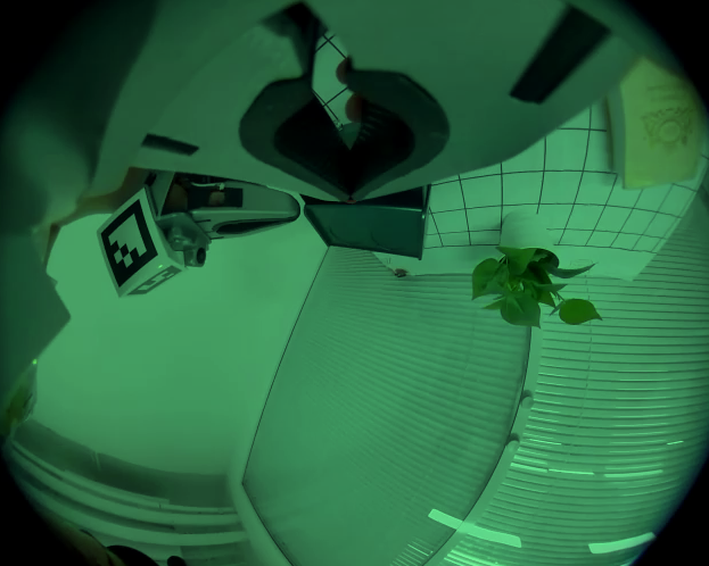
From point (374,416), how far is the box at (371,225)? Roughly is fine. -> 588 millimeters
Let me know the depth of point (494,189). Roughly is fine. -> 219 millimeters
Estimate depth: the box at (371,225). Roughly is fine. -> 338 millimeters
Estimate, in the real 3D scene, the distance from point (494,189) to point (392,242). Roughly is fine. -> 221 millimeters
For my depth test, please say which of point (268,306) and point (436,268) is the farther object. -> Point (268,306)
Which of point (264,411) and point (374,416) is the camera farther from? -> Point (264,411)
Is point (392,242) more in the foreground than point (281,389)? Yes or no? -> Yes
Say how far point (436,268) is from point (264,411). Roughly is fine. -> 1220 millimeters
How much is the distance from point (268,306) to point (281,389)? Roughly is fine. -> 481 millimeters
